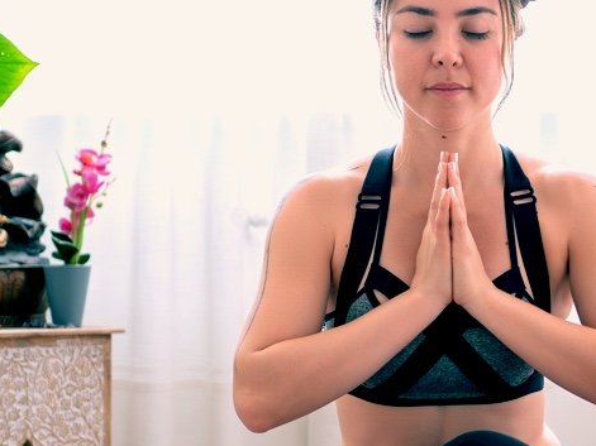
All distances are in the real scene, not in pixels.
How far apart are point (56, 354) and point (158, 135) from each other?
66 centimetres

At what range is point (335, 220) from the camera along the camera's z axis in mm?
2153

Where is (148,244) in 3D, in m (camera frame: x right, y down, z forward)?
(-0.34, 0.05, 3.47)

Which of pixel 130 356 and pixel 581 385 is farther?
pixel 130 356

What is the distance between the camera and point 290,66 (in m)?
3.50

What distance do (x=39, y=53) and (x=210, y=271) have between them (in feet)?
2.17

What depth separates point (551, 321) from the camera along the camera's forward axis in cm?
194

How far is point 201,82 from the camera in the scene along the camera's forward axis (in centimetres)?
351

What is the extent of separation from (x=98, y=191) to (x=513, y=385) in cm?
145

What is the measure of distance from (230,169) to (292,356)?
154 cm

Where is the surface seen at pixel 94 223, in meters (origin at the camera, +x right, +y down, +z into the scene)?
(-0.48, 0.00, 3.54)

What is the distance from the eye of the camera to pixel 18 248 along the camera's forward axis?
3242mm

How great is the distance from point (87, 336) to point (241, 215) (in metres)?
0.54

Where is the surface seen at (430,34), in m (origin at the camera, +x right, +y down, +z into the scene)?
(0.18, -0.26, 2.04)

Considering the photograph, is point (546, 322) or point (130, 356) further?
point (130, 356)

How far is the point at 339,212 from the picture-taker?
2.16m

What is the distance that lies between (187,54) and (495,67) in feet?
5.12

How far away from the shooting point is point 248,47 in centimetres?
350

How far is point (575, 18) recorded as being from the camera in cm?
348

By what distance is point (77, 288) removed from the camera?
10.6ft
